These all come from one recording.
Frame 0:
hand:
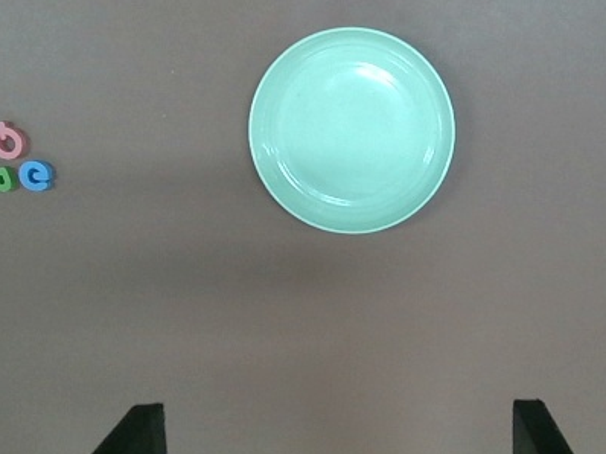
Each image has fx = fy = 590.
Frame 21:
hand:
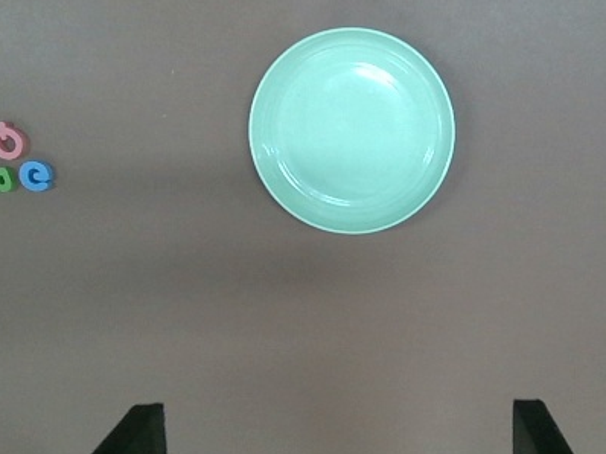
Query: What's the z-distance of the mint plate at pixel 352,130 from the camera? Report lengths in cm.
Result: Approximately 58.7 cm.
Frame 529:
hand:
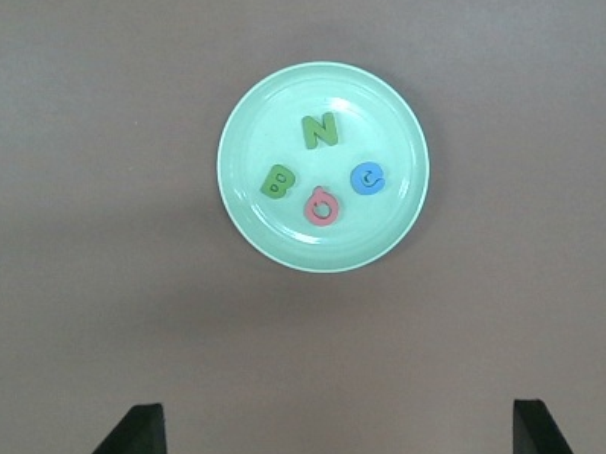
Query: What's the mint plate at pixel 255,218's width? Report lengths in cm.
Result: The mint plate at pixel 255,218: about 19.9 cm.
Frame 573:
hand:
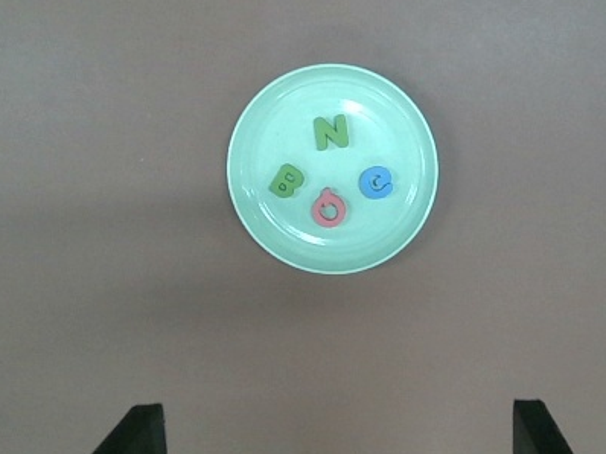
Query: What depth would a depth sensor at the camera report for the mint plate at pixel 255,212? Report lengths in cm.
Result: It's about 56.7 cm away.
